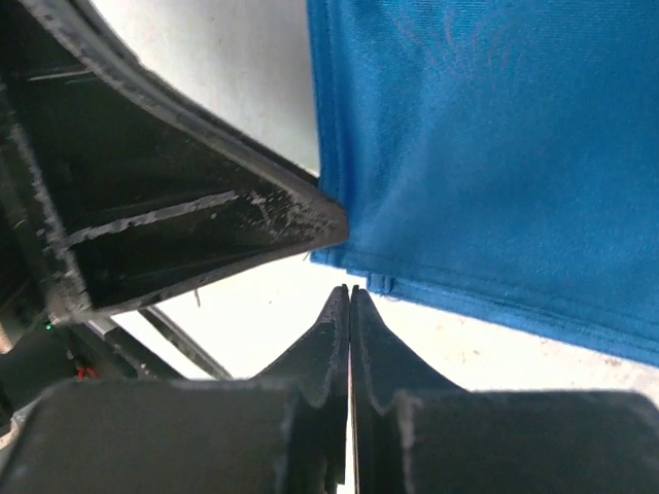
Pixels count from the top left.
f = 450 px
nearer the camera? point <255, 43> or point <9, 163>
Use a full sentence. Looking at point <255, 43> and point <9, 163>, what sits nearer the lens is point <9, 163>.
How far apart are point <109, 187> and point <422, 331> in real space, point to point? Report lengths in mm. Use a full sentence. distance from point <109, 187> to point <422, 331> is roughly 119 mm
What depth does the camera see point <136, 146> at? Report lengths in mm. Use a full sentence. The distance from the camera to point <136, 146> comes out to 122 mm.
